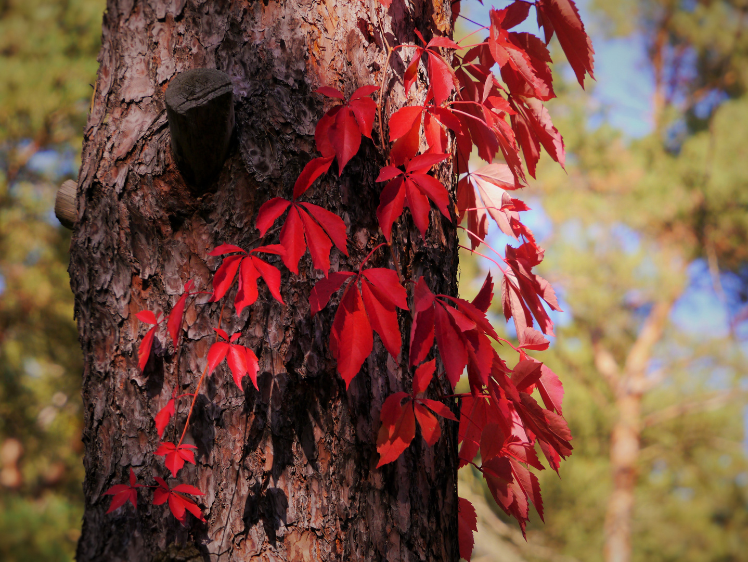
What's the distance from my viewpoint to the dark knot on trunk at (x=201, y=122)? A rough figure will do.
Answer:
20 inches
What's the distance from my viewpoint to the red leaf at (x=351, y=335)? A rough figure will do.
Answer:
19 inches
What's the distance from my viewpoint to the surface at (x=88, y=225)? A rough figure will do.
Answer:
23 inches
What's the distance from my viewpoint to the surface at (x=186, y=300)? A rough figure will do.
Answer:
21 inches
What's the distance from my viewpoint to the surface at (x=209, y=420)? A rough figure will do.
Answer:
21 inches
What's the distance from my viewpoint to the surface at (x=132, y=7)? A rough figure will do.
Answer:
24 inches
Kindly provide the distance between the dark knot on trunk at (x=201, y=122) and the red leaf at (x=351, y=335). A rough figure will do.
Answer:
8 inches
